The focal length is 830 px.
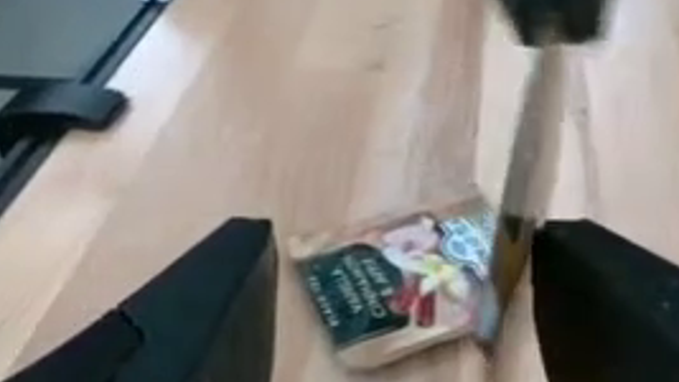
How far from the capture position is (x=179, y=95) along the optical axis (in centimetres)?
39.5

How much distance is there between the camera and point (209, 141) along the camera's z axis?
36.4 centimetres

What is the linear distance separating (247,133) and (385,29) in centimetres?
11.2

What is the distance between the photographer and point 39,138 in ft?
1.23

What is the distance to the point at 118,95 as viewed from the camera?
1.268ft

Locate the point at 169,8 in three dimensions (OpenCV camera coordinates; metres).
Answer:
(-0.100, -0.106, 0.474)

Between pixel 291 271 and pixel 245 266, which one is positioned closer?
pixel 245 266

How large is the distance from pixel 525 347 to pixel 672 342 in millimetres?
194

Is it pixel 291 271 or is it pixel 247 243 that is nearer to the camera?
pixel 247 243

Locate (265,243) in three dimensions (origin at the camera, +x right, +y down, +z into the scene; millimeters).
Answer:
(-8, 6, 95)

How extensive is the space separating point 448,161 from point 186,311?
0.27 meters

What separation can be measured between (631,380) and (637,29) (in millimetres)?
367

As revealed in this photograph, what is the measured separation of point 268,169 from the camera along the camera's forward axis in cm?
34.4

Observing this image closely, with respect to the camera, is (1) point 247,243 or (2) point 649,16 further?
(2) point 649,16

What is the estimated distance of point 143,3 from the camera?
47.8cm

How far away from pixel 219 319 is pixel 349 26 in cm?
37.7

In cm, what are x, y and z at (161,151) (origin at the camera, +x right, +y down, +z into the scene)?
(-7.7, -1.8, 35.9)

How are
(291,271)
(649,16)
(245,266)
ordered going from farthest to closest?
(649,16) > (291,271) > (245,266)

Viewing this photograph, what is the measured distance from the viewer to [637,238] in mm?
297

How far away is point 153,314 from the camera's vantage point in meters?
0.08

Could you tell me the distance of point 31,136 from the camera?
37.7 centimetres

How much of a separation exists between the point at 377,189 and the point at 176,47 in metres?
0.17

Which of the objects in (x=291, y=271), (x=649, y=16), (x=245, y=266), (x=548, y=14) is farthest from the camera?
(x=649, y=16)
